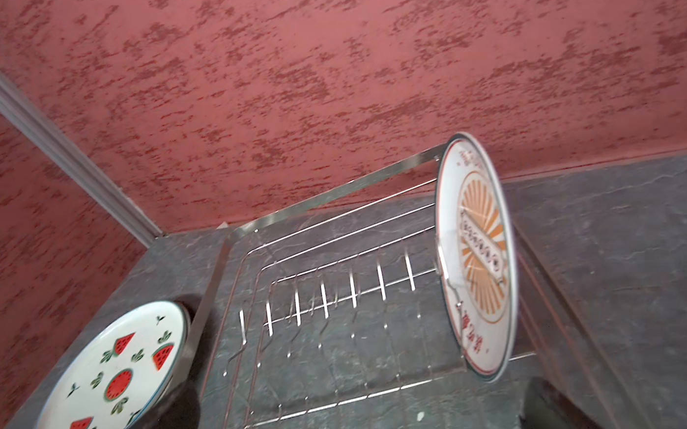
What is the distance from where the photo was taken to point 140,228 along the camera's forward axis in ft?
2.609

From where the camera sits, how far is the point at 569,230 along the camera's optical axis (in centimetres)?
35.0

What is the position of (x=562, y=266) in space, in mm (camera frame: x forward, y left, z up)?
(326, -222, -50)

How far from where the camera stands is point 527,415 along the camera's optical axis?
3.49 inches

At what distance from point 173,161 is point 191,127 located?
109 millimetres

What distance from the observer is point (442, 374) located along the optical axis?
0.307m

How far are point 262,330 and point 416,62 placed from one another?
370 mm

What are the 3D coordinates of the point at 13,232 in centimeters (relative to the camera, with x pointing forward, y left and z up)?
(61.8, 59.3, -3.1)

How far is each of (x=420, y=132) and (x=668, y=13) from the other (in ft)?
0.860

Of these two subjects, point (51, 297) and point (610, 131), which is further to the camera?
point (51, 297)

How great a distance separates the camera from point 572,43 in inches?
13.22

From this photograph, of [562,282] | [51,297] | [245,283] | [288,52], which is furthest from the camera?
[51,297]

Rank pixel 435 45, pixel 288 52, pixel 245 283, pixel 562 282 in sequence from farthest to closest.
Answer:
1. pixel 245 283
2. pixel 288 52
3. pixel 435 45
4. pixel 562 282

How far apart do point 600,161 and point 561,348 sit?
26.3 cm

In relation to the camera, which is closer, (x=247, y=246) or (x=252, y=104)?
(x=252, y=104)

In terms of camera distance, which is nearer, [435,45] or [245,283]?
[435,45]

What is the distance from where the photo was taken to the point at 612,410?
23.8 cm

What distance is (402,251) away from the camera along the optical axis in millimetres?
434

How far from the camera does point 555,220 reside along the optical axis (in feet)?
1.199

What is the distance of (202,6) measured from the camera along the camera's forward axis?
1.362 ft

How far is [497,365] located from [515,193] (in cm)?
26.4

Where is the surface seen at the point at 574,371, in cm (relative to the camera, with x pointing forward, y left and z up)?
(26.3, -18.8, -12.0)
